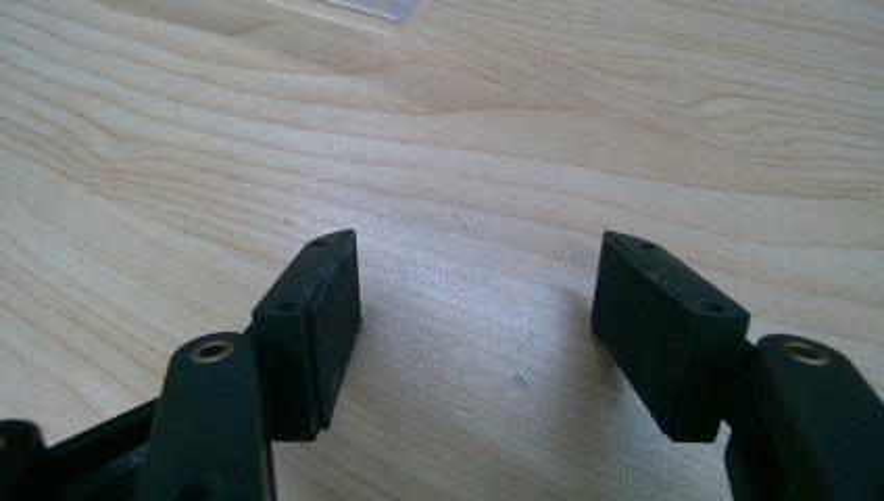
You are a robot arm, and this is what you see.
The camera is 103 mm above the tabletop.
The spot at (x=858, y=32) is 0 mm above the tabletop.
